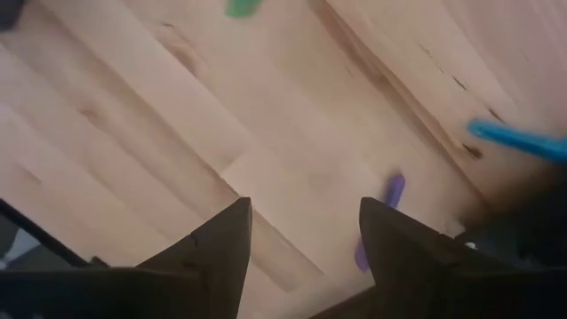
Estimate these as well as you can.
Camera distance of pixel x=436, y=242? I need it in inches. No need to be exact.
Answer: 3 inches
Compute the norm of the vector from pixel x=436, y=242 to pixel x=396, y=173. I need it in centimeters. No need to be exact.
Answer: 14 centimeters
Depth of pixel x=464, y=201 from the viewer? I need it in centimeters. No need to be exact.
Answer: 21 centimeters
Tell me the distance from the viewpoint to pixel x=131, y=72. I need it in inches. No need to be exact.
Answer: 8 inches
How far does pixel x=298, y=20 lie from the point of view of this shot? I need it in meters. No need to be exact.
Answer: 0.17 meters
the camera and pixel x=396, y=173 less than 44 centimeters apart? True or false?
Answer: true
